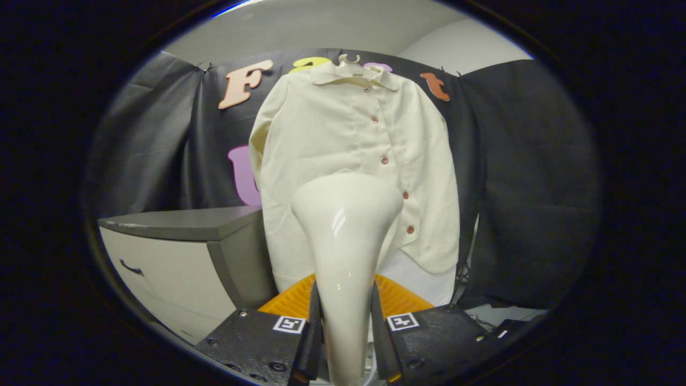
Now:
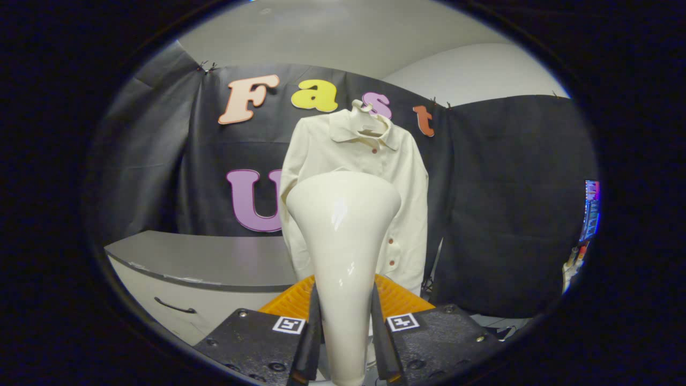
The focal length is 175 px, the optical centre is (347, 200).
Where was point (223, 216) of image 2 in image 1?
[226, 196]
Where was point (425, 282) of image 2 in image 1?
[460, 270]
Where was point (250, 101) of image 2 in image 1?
[246, 84]
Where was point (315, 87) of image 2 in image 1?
[310, 63]
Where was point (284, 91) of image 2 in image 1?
[280, 71]
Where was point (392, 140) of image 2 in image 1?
[388, 81]
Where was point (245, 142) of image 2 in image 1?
[244, 119]
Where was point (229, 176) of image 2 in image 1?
[230, 154]
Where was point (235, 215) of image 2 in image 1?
[237, 192]
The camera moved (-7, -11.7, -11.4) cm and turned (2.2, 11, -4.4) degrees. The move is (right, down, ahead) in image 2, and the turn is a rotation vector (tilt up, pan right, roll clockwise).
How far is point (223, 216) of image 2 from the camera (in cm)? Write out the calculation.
In image 1: (226, 196)
Lens distortion: too large to triangulate
Depth: about 61.2 cm
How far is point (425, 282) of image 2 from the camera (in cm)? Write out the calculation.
In image 1: (460, 270)
Lens distortion: too large to triangulate
Depth: about 115.4 cm
